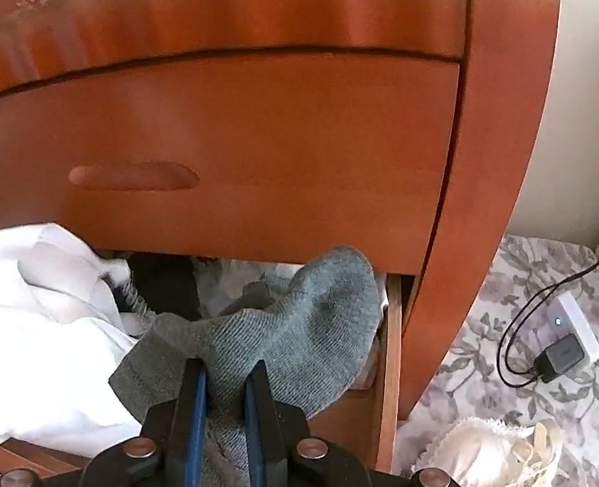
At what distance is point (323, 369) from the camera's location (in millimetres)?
129

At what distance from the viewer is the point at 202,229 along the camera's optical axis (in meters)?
0.268

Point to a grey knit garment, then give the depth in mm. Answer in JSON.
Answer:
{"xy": [296, 327], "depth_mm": 127}

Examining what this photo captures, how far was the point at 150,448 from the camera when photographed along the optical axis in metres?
0.069

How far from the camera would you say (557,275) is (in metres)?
0.597

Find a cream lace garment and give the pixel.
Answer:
(492, 457)

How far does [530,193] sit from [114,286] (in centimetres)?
67.1

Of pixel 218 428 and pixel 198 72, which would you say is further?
pixel 198 72

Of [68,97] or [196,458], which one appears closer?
[196,458]

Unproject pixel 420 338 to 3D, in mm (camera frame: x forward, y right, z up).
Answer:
(322, 104, -77)

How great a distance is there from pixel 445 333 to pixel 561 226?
524mm

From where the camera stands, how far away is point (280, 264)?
292 millimetres

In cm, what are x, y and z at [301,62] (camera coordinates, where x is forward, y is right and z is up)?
(17.5, 0.4, 8.4)

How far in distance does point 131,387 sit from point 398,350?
19.9 cm

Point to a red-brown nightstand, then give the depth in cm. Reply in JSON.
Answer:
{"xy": [245, 131], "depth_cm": 20.7}

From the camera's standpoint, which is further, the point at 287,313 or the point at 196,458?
the point at 287,313

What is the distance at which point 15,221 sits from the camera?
0.290m

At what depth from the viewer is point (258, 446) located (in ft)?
0.258

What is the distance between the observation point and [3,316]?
0.167 metres

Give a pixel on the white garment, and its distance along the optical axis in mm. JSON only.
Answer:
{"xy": [30, 327], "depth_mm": 172}

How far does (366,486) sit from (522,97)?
0.598 ft
